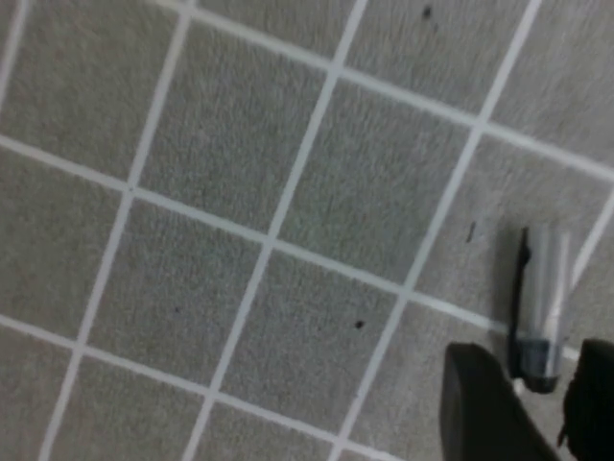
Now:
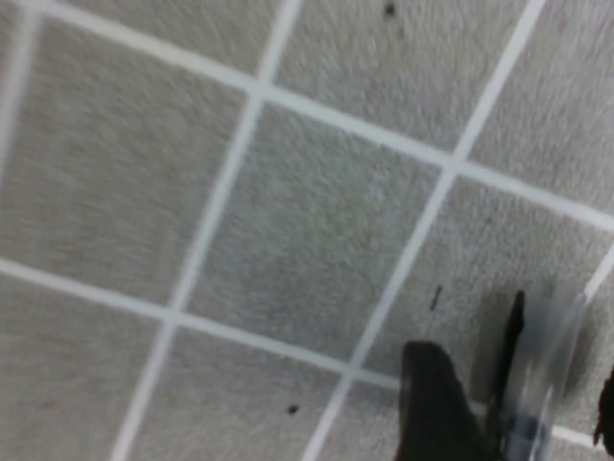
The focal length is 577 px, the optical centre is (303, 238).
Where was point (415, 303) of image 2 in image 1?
[454, 236]
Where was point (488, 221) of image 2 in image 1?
[509, 170]
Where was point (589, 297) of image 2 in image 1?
[597, 235]
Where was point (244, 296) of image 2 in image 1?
[321, 228]
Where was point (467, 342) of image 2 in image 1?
[498, 272]
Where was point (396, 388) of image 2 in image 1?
[441, 311]
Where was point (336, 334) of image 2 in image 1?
[392, 262]
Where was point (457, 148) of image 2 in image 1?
[481, 112]
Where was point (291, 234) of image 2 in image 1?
[357, 179]
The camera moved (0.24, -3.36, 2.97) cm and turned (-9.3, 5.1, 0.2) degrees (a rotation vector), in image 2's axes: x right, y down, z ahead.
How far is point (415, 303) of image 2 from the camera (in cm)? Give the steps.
Same point in image 1: (454, 236)
Lens distortion: small
Without the rotation = (454, 236) rotated by (9.3, -5.1, -0.2) degrees = (402, 142)
Parallax in y = 142 - 303 = -161 px
Pixels from centre = 142 - 238 = -96 px
Depth = (focal length · move down - pixels from centre · move ahead) / parallax = (577 · (-3.36) - (-96) · 2.97) / (-161) = (-1938.72 - (-285.12)) / (-161) = -1653.6 / (-161) = 10.3 cm
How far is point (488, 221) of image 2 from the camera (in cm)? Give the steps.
Same point in image 1: (509, 170)
Lens distortion: small
Without the rotation = (509, 170) rotated by (9.3, -5.1, -0.2) degrees = (458, 75)
Parallax in y = 75 - 221 = -146 px
Pixels from centre = 75 - 238 = -163 px
Depth = (focal length · move down - pixels from centre · move ahead) / parallax = (577 · (-3.36) - (-163) · 2.97) / (-146) = (-1938.72 - (-484.11)) / (-146) = -1454.61 / (-146) = 10.0 cm
